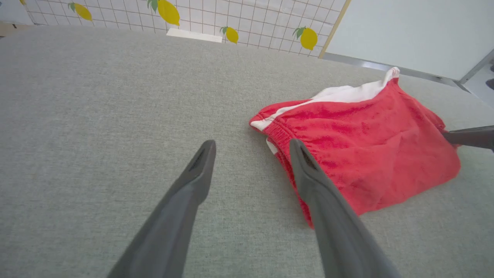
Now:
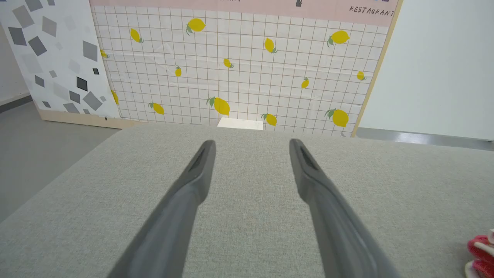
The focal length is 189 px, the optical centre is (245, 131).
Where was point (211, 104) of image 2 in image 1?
[154, 8]
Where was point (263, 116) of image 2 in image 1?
[222, 29]
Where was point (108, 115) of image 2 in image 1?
[15, 20]
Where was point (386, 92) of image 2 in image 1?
[361, 13]
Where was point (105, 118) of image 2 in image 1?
[14, 25]
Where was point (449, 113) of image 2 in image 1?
[414, 45]
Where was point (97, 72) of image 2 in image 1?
out of view
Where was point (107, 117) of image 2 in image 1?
[15, 24]
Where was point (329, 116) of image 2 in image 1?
[297, 36]
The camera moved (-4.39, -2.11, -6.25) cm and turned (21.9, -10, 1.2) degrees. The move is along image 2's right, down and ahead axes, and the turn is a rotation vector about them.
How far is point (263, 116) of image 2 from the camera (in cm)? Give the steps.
Match in image 1: (222, 29)
Lens distortion: small
Without the rotation = (222, 29) rotated by (-21.9, 10, -1.2) degrees = (255, 110)
Disparity in x = 255 - 263 = -8 px, too small to triangulate
Depth: about 95.4 cm
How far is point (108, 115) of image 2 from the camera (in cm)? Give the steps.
Match in image 1: (15, 20)
Lens distortion: too large to triangulate
Depth: about 104.5 cm
